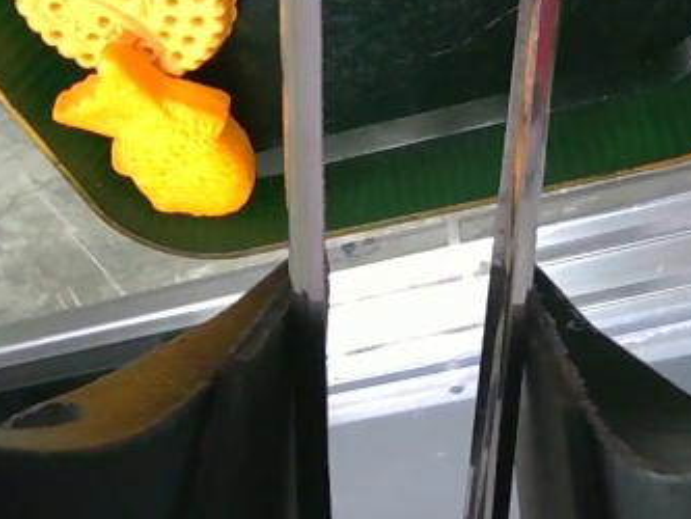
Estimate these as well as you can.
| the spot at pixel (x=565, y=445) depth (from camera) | 7 centimetres |
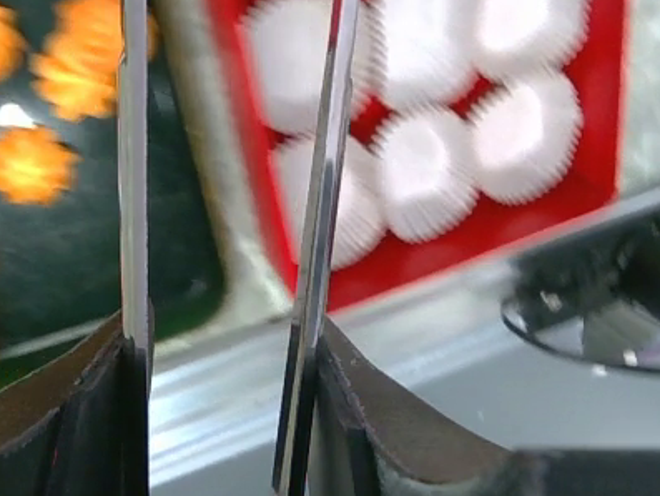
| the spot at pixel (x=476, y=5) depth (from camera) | 35 centimetres |
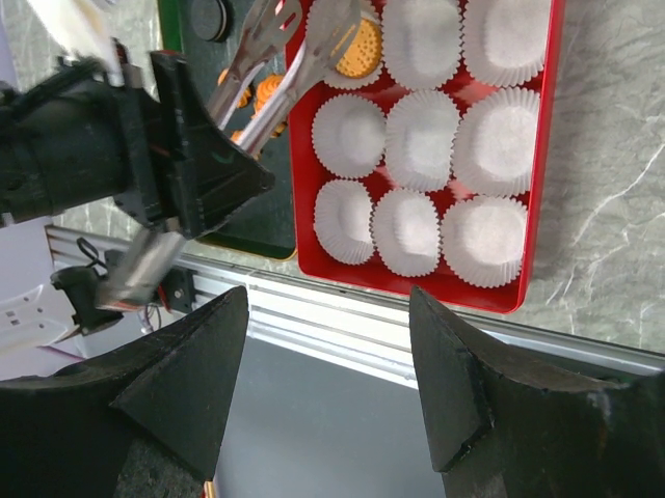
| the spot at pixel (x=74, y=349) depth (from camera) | 82 centimetres |
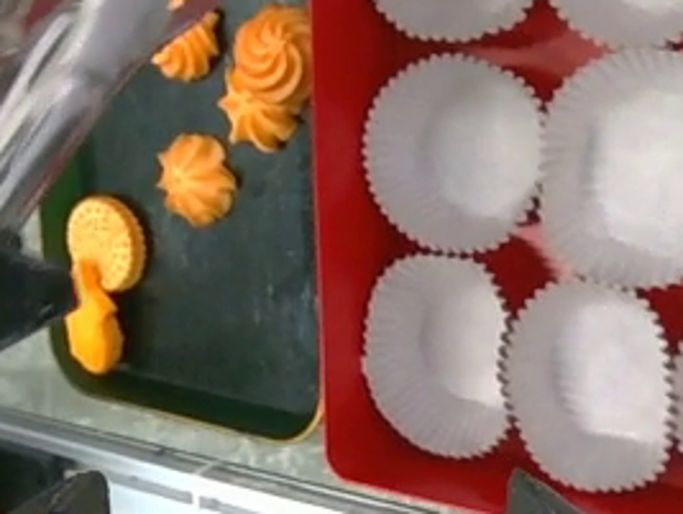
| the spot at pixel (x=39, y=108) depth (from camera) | 27 centimetres |
